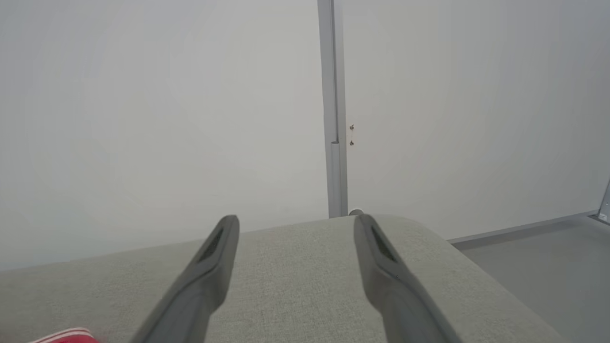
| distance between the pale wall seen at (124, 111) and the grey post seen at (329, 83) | 0.416 m |
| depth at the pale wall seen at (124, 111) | 0.532 m |
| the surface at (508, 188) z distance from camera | 0.898 m |
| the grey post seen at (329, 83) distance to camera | 0.632 m |
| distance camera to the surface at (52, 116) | 0.501 m |
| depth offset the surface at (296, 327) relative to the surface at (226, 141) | -0.329 m |
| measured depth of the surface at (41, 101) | 0.490 m |
